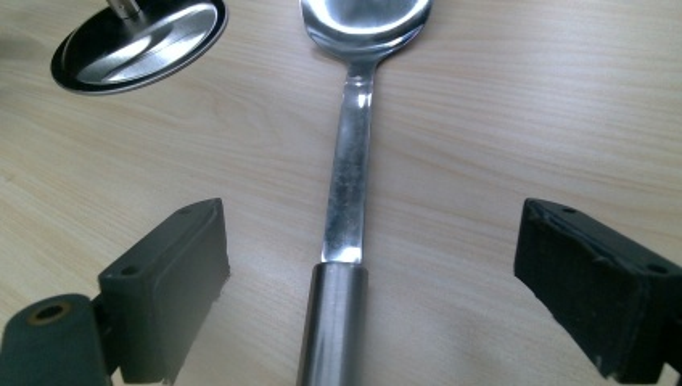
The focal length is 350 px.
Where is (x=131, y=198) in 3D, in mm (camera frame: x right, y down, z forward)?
(-116, 3, 192)

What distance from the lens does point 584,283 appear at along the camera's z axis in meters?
0.070

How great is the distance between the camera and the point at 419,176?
0.174 metres

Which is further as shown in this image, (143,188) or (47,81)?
(47,81)

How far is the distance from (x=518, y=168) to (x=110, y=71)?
0.284m

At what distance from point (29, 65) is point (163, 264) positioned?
0.337m

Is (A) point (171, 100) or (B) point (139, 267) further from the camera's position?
(A) point (171, 100)

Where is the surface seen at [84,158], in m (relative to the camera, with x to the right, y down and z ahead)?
(-0.159, -0.021, 0.216)

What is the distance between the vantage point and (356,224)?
15.8cm

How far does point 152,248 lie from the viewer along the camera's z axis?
0.070 meters

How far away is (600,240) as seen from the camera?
0.230 feet

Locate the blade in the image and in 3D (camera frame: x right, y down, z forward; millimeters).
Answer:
[365, 20], at (17, -116, 234)

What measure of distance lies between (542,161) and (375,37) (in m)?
0.131

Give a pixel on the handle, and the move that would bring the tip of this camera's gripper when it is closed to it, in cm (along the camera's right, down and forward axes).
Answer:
(338, 314), offset (-0.9, 3.7, 1.3)

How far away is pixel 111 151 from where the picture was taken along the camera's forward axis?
0.215m

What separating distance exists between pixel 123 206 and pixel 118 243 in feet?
0.077

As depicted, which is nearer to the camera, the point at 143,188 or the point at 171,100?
the point at 143,188

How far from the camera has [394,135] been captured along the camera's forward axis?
0.191 m

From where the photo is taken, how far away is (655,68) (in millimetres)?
192
